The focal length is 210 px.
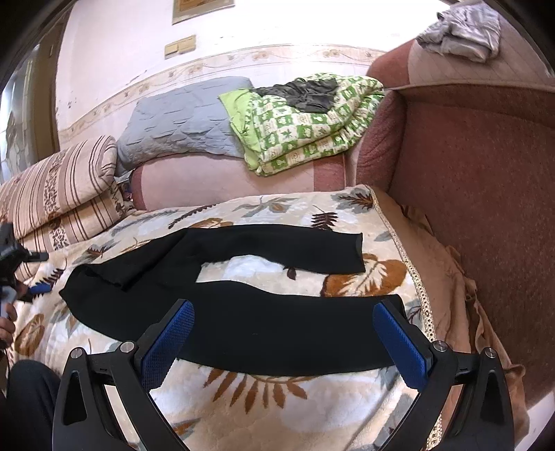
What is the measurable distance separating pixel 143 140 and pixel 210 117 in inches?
10.63

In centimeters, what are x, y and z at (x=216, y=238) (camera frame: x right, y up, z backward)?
(-12.1, 0.1, -37.8)

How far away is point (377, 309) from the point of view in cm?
10.3

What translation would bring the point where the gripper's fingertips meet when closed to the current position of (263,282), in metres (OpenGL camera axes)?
(-0.029, -0.026, -0.170)

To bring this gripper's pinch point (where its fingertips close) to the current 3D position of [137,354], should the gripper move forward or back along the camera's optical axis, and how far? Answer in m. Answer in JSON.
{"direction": "back", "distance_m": 0.070}

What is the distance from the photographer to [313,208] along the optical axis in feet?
1.691

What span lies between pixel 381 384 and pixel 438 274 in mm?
214

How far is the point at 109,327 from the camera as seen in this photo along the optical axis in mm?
222

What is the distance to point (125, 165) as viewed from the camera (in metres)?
0.636

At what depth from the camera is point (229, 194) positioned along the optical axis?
65.3 cm

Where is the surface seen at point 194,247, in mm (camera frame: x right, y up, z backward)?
(-160, -16, -364)

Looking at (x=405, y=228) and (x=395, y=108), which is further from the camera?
(x=395, y=108)

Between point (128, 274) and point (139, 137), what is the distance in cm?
57.7

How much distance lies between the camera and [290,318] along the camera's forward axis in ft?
0.784

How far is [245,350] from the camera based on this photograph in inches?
8.21

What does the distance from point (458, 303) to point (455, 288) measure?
0.129 feet

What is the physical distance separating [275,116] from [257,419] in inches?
24.14

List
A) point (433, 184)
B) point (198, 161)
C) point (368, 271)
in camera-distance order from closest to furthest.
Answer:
point (368, 271)
point (433, 184)
point (198, 161)

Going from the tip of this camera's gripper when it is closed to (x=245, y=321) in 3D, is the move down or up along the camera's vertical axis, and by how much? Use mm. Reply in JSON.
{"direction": "down", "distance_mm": 61}

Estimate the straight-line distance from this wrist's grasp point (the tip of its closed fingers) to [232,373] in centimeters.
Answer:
13.3

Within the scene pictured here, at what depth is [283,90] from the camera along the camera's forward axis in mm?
555

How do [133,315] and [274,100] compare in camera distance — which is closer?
[133,315]

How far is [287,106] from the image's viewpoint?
512mm

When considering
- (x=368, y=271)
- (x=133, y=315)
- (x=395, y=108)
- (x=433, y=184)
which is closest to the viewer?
(x=133, y=315)

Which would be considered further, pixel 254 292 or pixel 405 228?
pixel 405 228

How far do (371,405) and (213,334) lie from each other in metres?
0.188

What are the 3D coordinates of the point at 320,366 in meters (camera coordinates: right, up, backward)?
(0.038, -0.129, -0.188)
